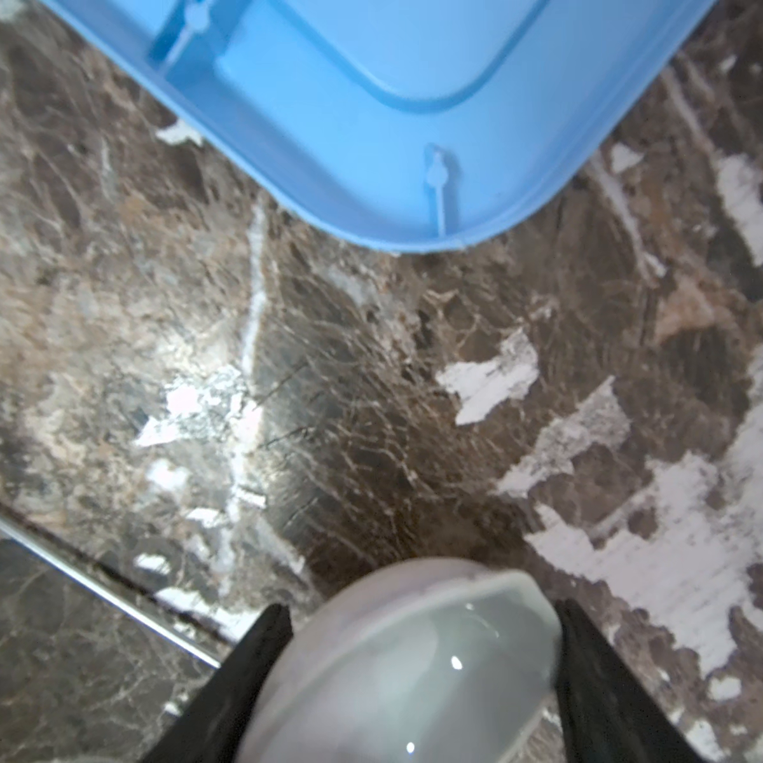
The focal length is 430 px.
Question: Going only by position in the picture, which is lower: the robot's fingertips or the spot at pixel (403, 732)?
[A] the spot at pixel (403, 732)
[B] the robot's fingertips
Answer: A

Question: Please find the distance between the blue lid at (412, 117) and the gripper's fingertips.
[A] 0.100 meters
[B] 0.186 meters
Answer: A

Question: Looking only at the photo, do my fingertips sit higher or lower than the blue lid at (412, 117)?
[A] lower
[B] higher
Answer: A

